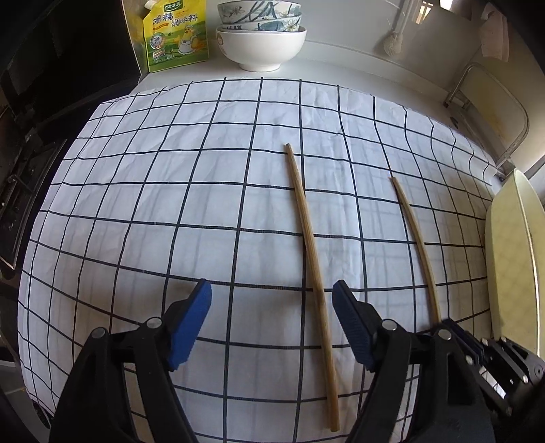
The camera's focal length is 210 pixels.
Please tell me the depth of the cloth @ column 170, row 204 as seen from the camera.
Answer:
15.5 cm
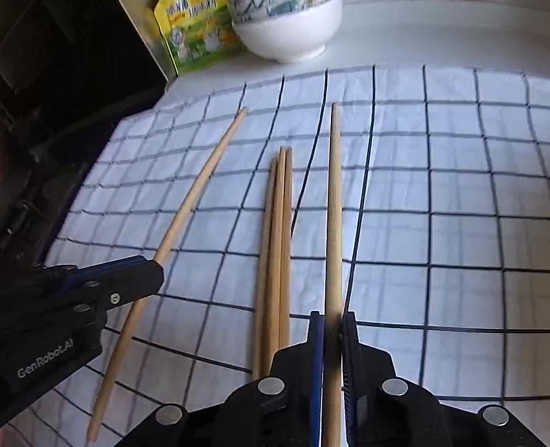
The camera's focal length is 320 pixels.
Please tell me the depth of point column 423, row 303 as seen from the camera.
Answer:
16.7 cm
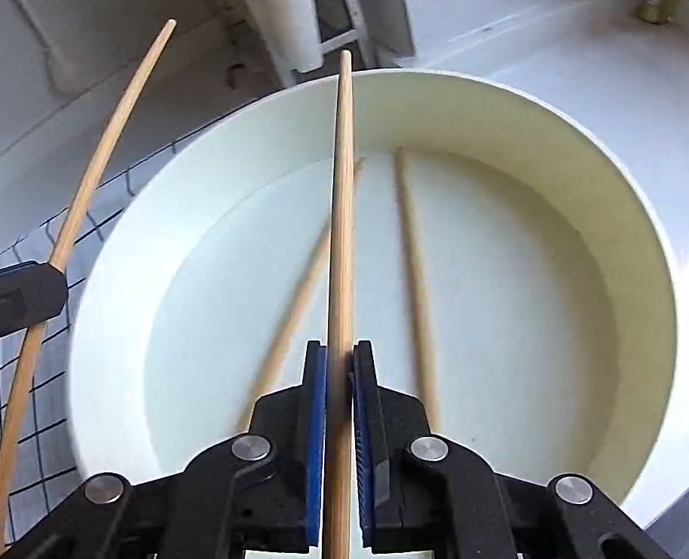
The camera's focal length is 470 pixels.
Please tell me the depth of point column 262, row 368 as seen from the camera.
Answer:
24.2 cm
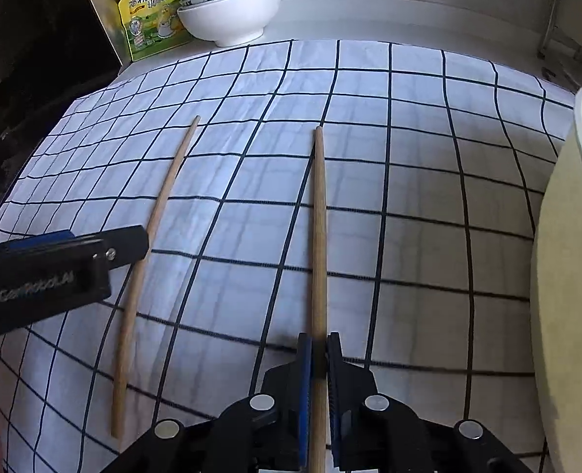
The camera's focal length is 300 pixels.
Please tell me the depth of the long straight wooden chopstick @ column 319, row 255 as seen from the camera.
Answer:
14.8 cm
